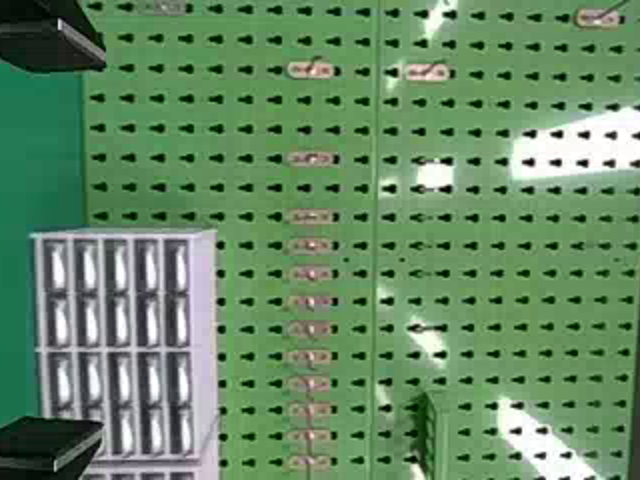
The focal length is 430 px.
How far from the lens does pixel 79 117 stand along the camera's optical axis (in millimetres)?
708

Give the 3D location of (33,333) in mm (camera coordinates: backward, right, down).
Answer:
(-593, -398, 129)

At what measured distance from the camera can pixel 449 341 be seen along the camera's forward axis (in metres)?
0.78

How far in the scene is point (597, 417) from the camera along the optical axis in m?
0.80

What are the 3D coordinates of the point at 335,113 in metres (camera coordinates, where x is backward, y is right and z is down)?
(-0.742, 0.026, -0.218)

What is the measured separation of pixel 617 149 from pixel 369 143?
17.61 inches

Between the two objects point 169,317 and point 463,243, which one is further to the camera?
point 463,243

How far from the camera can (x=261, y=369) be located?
2.525 ft

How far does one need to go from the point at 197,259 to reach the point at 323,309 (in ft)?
0.81

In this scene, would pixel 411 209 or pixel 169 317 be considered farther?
pixel 411 209

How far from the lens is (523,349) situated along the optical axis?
786 mm

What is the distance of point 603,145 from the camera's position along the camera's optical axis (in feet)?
2.51

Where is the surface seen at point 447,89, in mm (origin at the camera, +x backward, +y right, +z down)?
(-746, 220, -261)

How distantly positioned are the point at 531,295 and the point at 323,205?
41.2 cm

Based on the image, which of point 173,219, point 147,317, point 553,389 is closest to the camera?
point 147,317

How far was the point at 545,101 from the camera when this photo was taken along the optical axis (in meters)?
0.75

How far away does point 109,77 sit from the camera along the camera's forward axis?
2.368ft

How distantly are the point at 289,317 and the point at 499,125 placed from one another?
0.50 m

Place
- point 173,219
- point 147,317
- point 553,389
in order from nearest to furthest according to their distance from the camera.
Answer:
1. point 147,317
2. point 173,219
3. point 553,389

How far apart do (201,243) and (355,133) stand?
32.1cm

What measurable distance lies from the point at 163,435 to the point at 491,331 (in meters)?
0.57

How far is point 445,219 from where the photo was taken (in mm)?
781

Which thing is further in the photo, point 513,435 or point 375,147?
point 513,435
